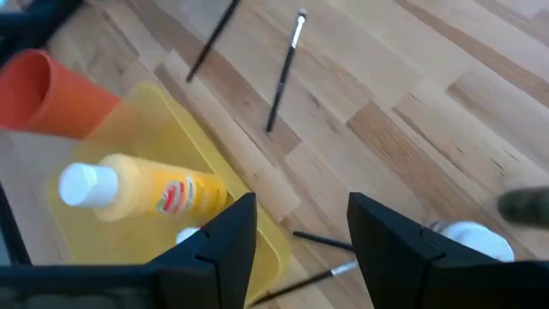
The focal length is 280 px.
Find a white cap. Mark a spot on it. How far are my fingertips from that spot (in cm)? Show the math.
Where the fingertips would meet: at (307, 202), depth: about 10.9 cm
White cap: at (88, 181), depth: about 17.6 cm
Forward = object depth - fingertip depth = 17.6 - 10.9 = 6.7 cm
Right of the fingertips: about -13.4 cm
Down from the fingertips: about -0.2 cm
Total distance = sqrt(forward^2 + right^2 + down^2) = sqrt(6.7^2 + (-13.4)^2 + (-0.2)^2) = 15.0 cm
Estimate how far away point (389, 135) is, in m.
0.286
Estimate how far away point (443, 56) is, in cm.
28.3
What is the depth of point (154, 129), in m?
0.371
